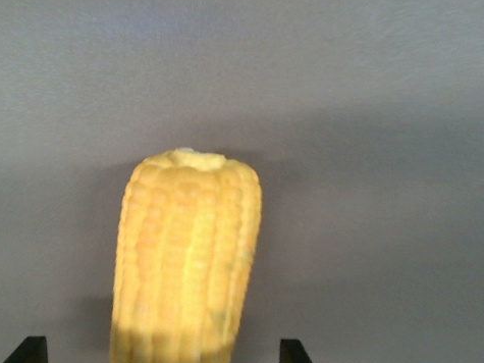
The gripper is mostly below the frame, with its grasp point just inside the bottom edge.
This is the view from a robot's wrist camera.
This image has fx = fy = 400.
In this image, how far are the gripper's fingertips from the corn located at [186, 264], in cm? 5.6
